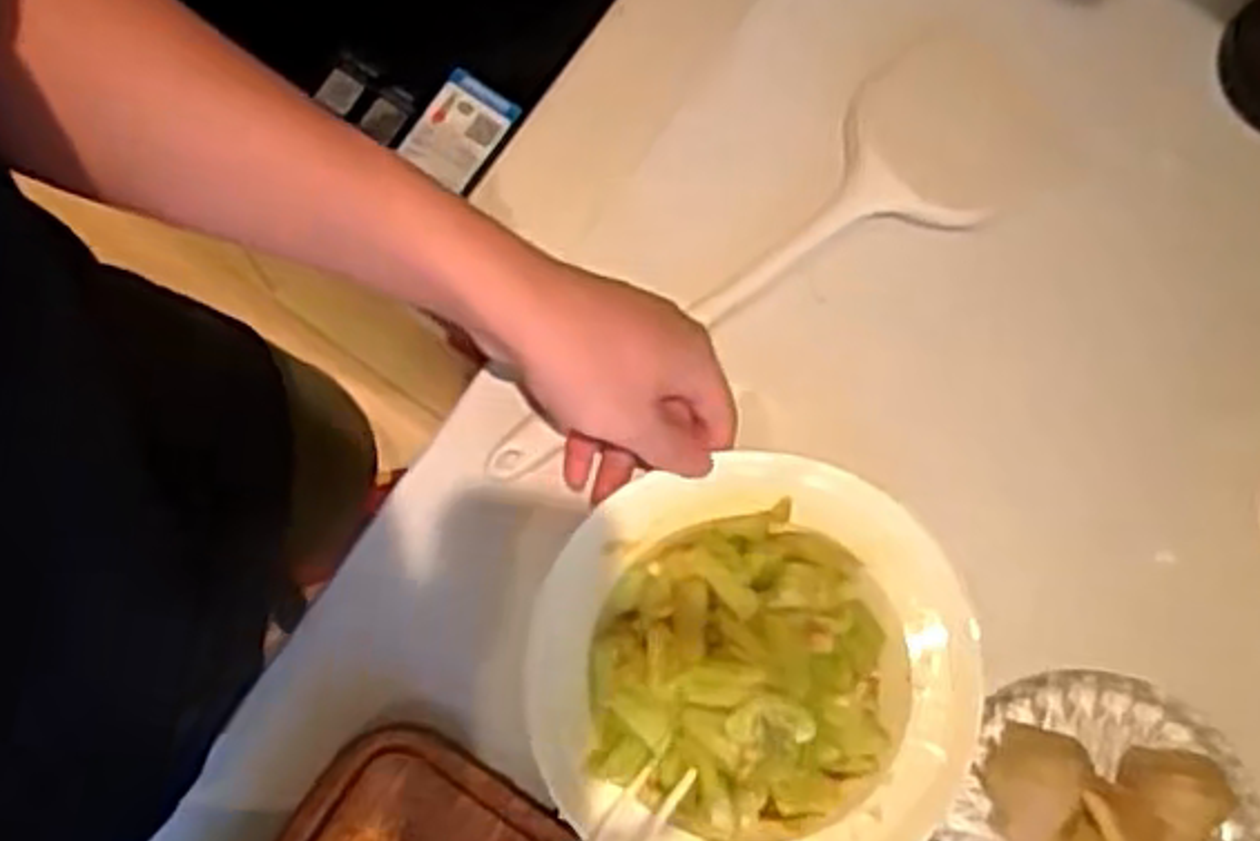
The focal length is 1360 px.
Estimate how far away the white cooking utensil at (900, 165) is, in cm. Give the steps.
Edge pixels: (524, 480), (976, 42)
Physical span ~ 30.4 cm
Span in pixels = sqrt((976 - 524)**2 + (480 - 42)**2) = 629 px
Depth = focal length * physical span / span in pixels = 1360 * 30.4 / 629 = 65.7 cm
